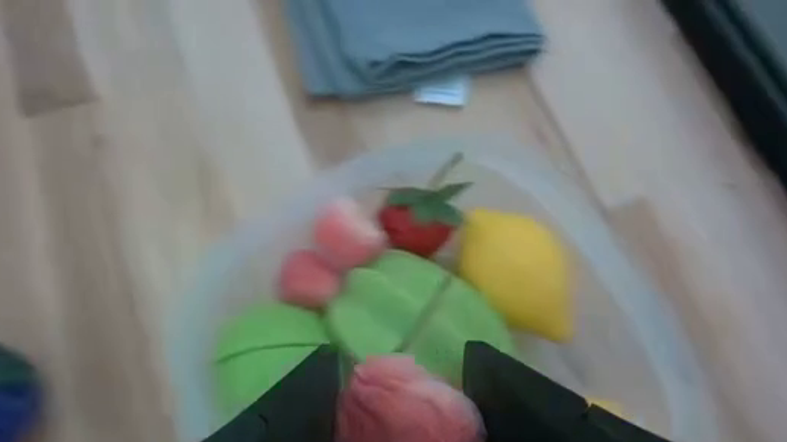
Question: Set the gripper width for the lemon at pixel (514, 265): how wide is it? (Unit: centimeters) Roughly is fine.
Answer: around 4 centimeters

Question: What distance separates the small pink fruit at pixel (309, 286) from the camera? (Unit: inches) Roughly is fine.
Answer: around 8 inches

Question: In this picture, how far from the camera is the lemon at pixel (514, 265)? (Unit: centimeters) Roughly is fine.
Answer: around 19 centimeters

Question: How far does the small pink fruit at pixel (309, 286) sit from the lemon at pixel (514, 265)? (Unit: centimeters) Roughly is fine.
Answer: around 8 centimeters

